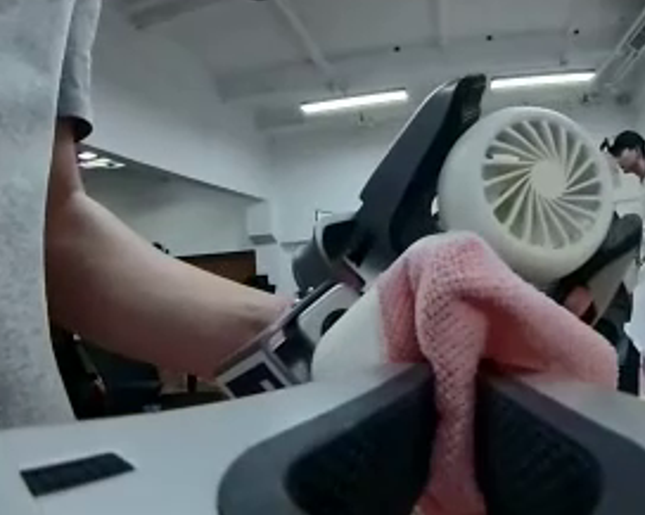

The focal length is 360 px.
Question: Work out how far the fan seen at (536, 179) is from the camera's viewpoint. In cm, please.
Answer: 11 centimeters

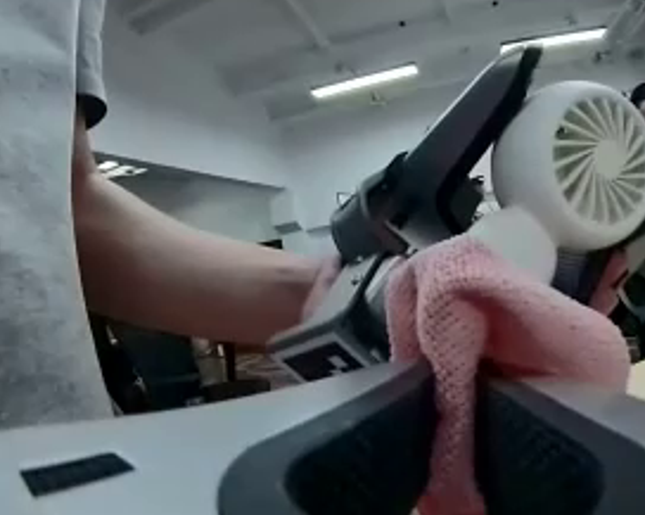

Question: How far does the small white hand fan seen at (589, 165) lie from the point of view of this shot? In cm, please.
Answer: 10 centimeters

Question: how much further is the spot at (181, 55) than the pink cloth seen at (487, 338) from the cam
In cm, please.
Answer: 360 centimeters

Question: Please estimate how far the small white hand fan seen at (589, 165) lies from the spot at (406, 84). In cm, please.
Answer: 493 centimeters

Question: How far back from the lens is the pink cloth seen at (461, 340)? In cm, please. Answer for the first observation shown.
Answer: 9 centimeters

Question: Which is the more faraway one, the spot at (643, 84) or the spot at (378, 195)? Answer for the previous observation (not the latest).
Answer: the spot at (643, 84)

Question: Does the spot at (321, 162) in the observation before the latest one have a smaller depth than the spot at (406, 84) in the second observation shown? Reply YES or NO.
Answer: NO

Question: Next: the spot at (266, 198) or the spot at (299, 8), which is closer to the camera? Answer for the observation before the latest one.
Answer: the spot at (299, 8)

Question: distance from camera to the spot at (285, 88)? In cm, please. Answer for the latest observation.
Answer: 439 centimeters

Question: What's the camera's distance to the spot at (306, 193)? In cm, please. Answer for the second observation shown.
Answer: 538 centimeters

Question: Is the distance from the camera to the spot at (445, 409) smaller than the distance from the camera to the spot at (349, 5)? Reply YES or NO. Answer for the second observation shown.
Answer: YES

